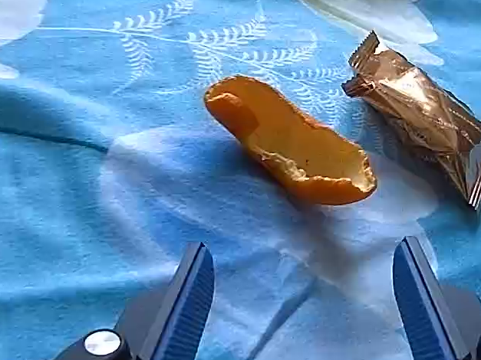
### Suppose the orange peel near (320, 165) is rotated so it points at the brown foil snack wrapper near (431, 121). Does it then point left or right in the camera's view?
right

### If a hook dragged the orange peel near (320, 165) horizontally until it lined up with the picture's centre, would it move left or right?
left

